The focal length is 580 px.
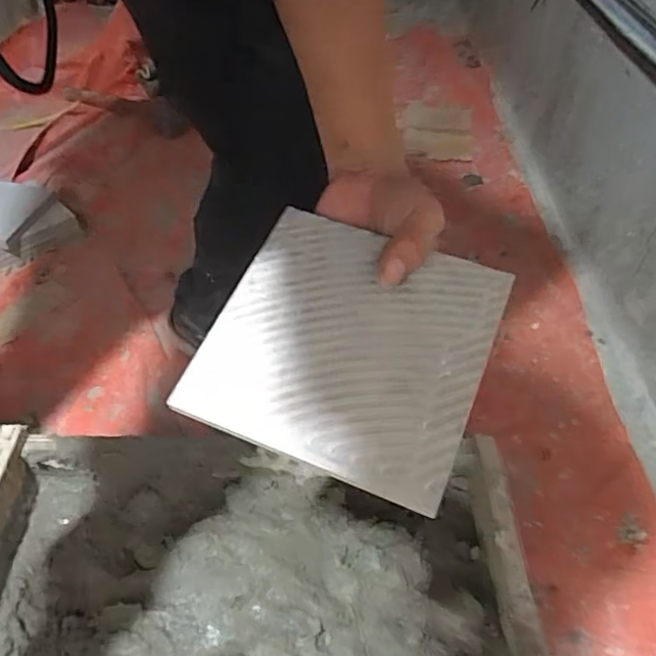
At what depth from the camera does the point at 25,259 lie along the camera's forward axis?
957 mm

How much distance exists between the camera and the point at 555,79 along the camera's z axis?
1100 mm

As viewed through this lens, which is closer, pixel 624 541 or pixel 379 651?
pixel 379 651

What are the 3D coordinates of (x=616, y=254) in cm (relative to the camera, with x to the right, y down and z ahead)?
(42.9, -10.8, 86.4)

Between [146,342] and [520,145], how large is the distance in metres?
0.852

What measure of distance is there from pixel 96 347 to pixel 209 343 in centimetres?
57.0

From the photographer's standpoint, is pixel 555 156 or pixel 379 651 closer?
pixel 379 651

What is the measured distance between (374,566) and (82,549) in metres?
0.299

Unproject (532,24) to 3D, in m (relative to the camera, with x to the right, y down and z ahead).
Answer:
(0.426, -0.632, 1.209)

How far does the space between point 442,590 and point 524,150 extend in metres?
0.921

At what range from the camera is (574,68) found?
1011mm

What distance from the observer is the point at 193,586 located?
0.554 m

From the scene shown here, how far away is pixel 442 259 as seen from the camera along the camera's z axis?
0.347 meters

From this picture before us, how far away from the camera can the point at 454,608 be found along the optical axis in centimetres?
53.6

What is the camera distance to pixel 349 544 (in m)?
0.561

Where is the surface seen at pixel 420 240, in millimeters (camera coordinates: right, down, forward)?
(53, -50, 334)

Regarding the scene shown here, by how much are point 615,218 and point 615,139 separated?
12.0 cm

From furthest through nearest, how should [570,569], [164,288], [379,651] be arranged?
[164,288]
[570,569]
[379,651]

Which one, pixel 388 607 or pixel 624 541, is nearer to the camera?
pixel 388 607

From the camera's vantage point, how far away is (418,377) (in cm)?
30.7

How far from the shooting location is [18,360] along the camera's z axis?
2.678 feet

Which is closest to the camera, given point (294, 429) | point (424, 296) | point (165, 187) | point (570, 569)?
point (294, 429)

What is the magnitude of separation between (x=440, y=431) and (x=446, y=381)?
2.8cm
